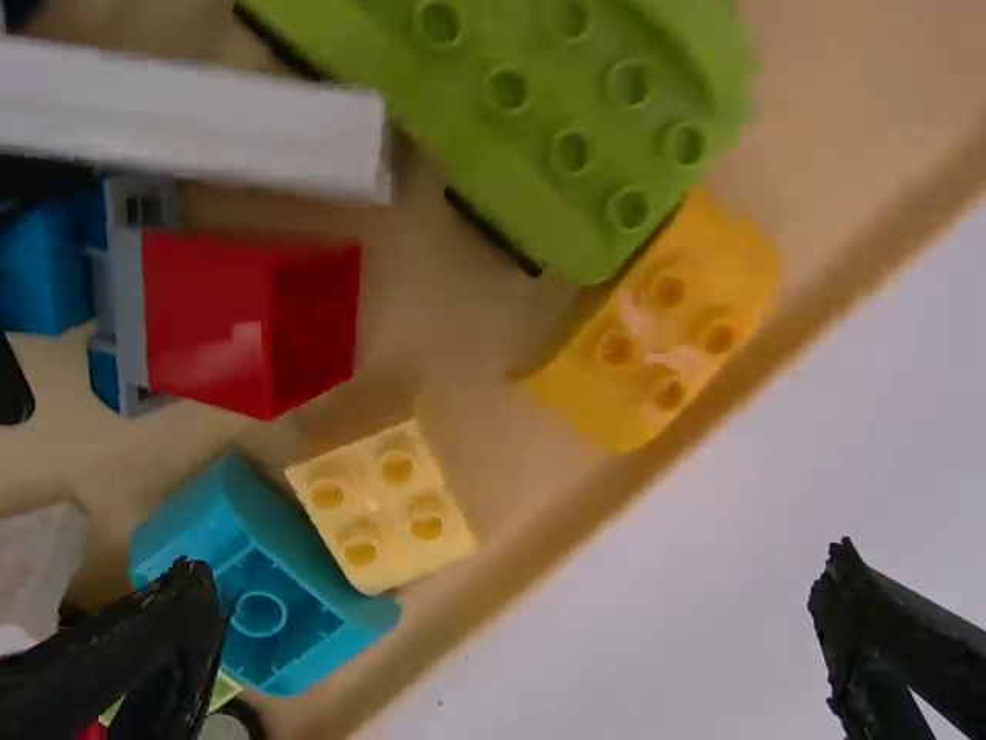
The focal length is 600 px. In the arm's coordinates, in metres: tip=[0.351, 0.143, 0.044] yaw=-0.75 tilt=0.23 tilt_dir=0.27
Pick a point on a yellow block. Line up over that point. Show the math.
Yellow block: at (697, 293)
Where the gripper would land: (477, 437)
Offset right in the picture ≈ 0.049 m
Offset up in the picture ≈ 0.040 m
Picture right, in the arm's axes = (cos(yaw), sin(yaw)) = (cos(-0.75), sin(-0.75)) = (0.732, -0.682)
Picture up, in the arm's axes = (-sin(yaw), cos(yaw)) = (0.682, 0.732)
Move = offset right · picture right + offset up · picture up = 0.049 · (0.732, -0.682) + 0.040 · (0.682, 0.732) = (0.063, -0.004) m
New position = tip + move = (0.351, 0.143) + (0.063, -0.004) = (0.414, 0.139) m
Distance to move = √(0.063² + (-0.004)²) = 0.063 m
Lined up already (within 0.02 m)? 0.063 ≥ 0.02, so no
